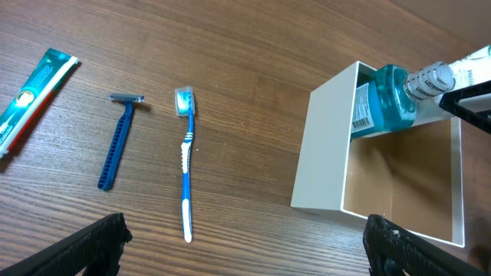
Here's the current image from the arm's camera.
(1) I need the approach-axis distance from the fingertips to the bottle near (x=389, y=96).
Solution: 197 mm
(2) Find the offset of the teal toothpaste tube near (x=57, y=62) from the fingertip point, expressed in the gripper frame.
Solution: left: 213 mm; up: 27 mm; forward: 217 mm
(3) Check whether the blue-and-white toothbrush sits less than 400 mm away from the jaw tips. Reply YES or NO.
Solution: YES
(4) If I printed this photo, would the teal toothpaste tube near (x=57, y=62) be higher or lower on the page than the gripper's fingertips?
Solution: higher
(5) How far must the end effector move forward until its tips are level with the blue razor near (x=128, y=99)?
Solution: 210 mm
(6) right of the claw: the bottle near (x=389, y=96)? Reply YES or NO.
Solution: YES
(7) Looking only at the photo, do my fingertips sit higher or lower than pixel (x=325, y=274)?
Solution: higher
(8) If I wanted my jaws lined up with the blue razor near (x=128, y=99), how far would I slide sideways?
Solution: left: 137 mm
